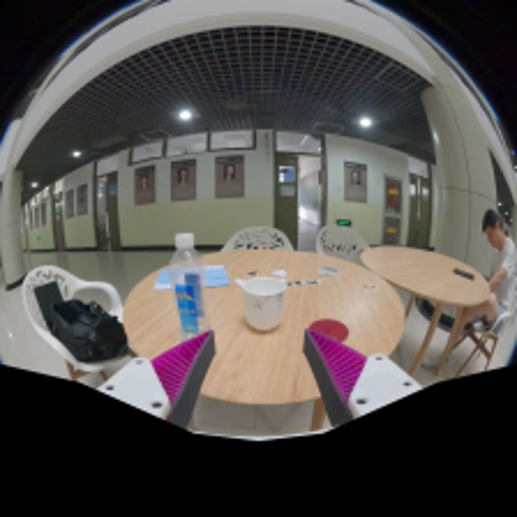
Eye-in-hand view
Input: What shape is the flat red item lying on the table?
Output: Round
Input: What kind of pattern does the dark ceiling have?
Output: The ceiling has a grid pattern of small squares.
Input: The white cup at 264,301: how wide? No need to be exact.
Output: About 75 mm across.
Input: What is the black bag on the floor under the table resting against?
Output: The black bag isn't on the floor; it is sitting on a chair at the left.
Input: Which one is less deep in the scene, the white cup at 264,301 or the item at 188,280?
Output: I'd say the item at 188,280.
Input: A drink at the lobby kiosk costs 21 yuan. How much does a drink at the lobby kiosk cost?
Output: A drink at the lobby kiosk costs 21 yuan.
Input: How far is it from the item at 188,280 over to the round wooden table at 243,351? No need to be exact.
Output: About 173 mm apart.
